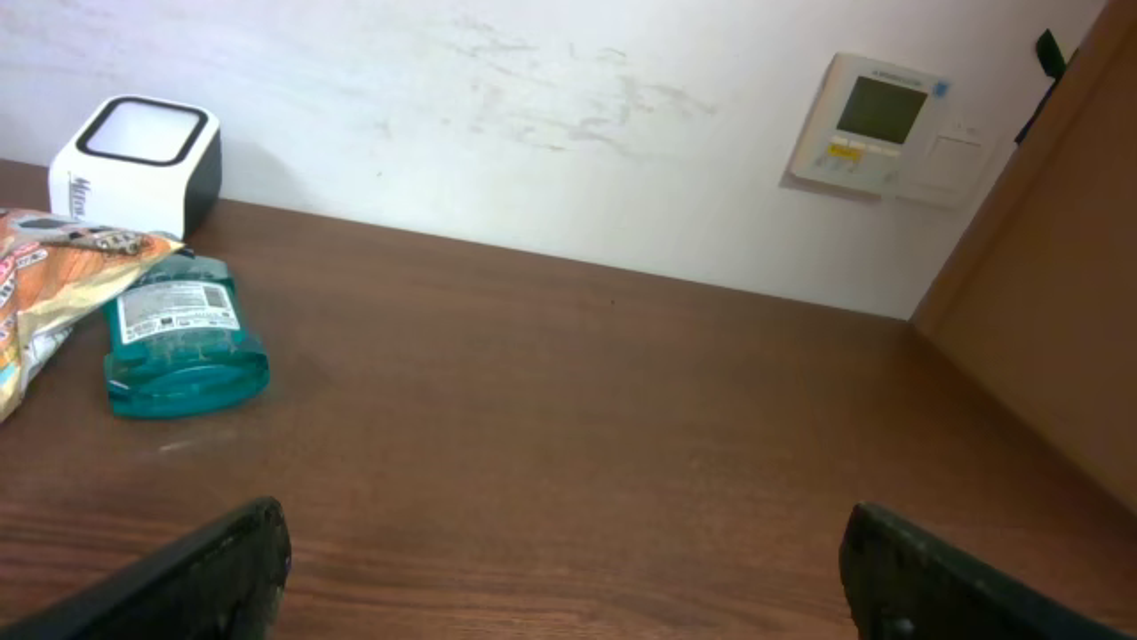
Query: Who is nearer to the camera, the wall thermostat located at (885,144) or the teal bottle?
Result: the teal bottle
